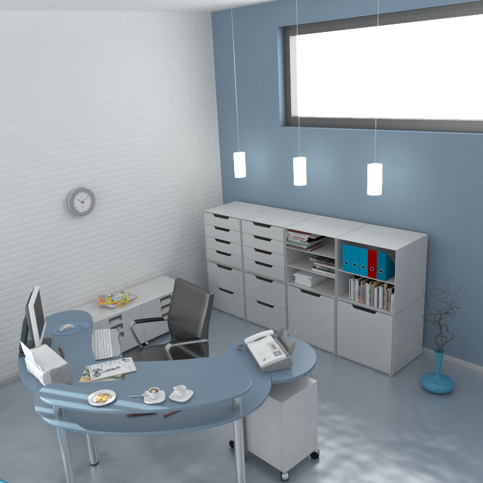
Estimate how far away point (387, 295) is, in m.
4.716
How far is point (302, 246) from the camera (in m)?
5.274
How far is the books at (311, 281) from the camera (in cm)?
542.1
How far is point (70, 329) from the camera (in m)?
4.390
